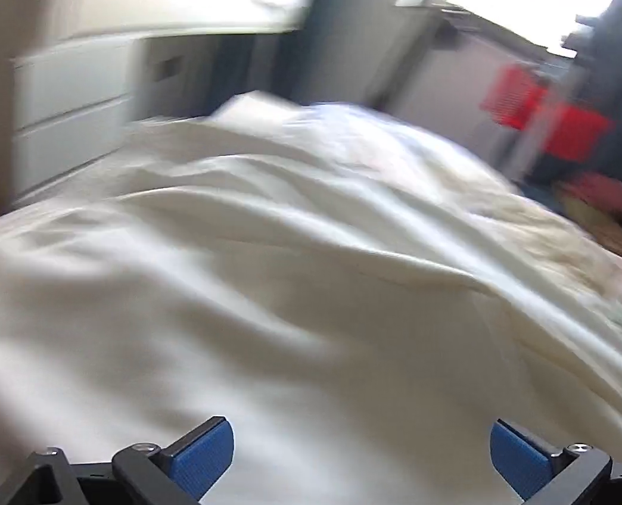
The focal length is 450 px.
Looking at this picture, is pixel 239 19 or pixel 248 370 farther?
pixel 239 19

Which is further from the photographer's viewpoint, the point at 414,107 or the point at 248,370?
the point at 414,107

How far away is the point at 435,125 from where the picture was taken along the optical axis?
6.176 feet

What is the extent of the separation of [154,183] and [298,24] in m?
1.69

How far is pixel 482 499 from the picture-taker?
0.748 feet

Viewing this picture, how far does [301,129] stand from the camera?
62.4 cm

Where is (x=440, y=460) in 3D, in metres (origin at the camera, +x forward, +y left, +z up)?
(0.242, -0.078, -0.126)

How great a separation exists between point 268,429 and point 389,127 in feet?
1.91

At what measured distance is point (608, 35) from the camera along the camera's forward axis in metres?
1.32

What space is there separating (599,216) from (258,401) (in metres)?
1.51

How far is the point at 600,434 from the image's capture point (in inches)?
11.33

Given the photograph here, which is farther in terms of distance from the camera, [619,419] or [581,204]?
[581,204]

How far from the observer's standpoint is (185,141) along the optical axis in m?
0.45

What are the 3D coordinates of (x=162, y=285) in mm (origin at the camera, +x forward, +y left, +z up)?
(262, 92, -18)

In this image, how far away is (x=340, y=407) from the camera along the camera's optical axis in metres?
0.25

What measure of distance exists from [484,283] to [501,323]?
0.03 metres

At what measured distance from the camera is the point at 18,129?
2.756 feet

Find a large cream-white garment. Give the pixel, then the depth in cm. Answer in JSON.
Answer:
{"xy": [252, 319], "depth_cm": 27.7}
